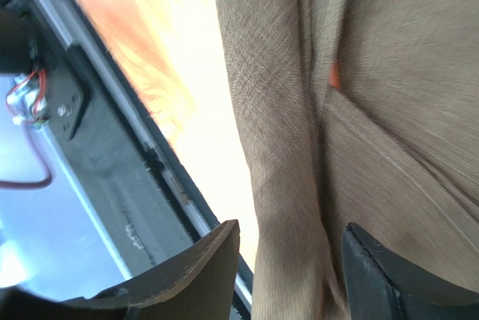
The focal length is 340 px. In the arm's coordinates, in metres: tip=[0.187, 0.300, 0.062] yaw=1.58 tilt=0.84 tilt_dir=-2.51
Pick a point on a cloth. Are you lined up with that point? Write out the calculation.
Cloth: pixel (461, 152)
Spot straight below the gripper: (335, 203)
Offset right in the picture ≈ 0.060 m
Offset up in the picture ≈ 0.032 m
Picture right, in the arm's axes = (cos(yaw), sin(yaw)) = (cos(1.58), sin(1.58)) = (-0.009, 1.000)
Picture up, in the arm's axes = (-sin(yaw), cos(yaw)) = (-1.000, -0.009)
Move = offset right · picture right + offset up · picture up = 0.060 · (-0.009, 1.000) + 0.032 · (-1.000, -0.009) = (-0.033, 0.060) m
New position = tip + move = (0.187, 0.300) + (-0.033, 0.060) = (0.154, 0.360) m
Length of the move = √((-0.033)² + 0.060²) = 0.068 m
Lined up (within 0.02 m)? 0.068 ≥ 0.02, so no
